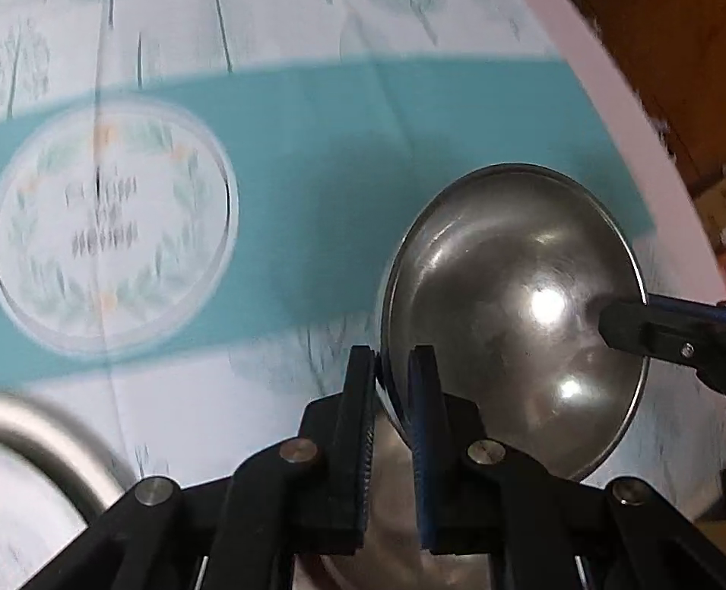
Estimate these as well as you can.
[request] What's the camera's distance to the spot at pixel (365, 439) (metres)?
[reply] approximately 0.089m
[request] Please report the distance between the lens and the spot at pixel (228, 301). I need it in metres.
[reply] approximately 0.303m
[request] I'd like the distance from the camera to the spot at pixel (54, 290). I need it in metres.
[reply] approximately 0.274m
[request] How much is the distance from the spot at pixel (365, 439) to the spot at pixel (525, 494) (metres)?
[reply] approximately 0.033m
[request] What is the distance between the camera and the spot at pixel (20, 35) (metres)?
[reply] approximately 0.316m
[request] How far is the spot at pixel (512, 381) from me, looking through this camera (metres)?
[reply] approximately 0.160m
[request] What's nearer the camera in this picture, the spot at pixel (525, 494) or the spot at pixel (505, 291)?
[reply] the spot at pixel (525, 494)
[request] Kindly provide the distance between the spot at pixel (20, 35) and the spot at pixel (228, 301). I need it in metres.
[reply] approximately 0.357m
